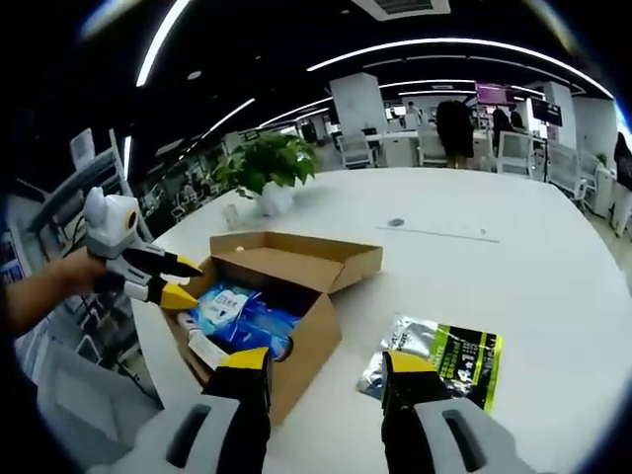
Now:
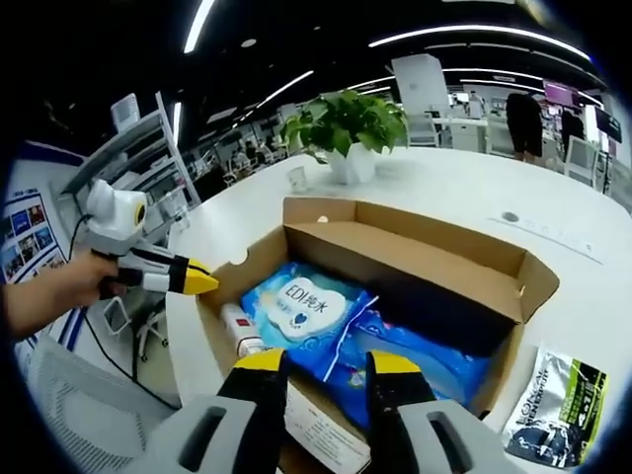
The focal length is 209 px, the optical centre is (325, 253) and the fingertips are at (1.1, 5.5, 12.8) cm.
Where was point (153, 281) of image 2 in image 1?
[132, 290]
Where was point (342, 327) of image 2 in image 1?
[239, 312]
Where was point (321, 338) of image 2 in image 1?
[232, 321]
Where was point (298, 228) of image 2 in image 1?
[220, 257]
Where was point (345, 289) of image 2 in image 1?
[248, 292]
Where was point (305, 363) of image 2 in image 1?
[221, 335]
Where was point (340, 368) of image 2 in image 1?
[238, 334]
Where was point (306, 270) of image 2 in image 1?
[229, 284]
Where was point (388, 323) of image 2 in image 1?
[270, 308]
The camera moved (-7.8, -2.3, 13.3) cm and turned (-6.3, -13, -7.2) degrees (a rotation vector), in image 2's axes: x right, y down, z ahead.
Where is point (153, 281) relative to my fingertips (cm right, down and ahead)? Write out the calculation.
Match in image 1: (132, 290)
Lens distortion: too large to triangulate
Depth by eye: about 16.6 cm
Right of the camera: about -18.3 cm
Down from the camera: about 3.0 cm
Offset = (right, down, depth) - fingertips = (-18.3, 3.0, 16.6) - (1.1, 5.5, 12.8) = (-19.4, -2.5, 3.8) cm
Between the fingers? no
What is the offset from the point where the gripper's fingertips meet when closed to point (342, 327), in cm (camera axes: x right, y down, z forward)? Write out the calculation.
Match in image 1: (239, 312)
Lens distortion: too large to triangulate
Depth by eye: about 17.0 cm
Right of the camera: about 1.5 cm
Down from the camera: about 6.3 cm
Offset = (right, down, depth) - fingertips = (1.5, 6.3, 17.0) - (1.1, 5.5, 12.8) = (0.4, 0.8, 4.2) cm
Between the fingers? no
